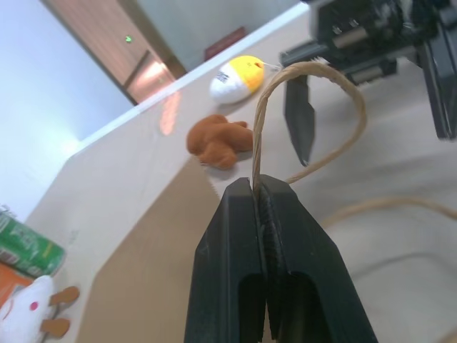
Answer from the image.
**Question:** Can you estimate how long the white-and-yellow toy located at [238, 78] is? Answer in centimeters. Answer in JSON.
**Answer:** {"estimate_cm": 9.9}

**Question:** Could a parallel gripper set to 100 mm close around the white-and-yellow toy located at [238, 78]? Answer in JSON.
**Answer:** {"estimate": true}

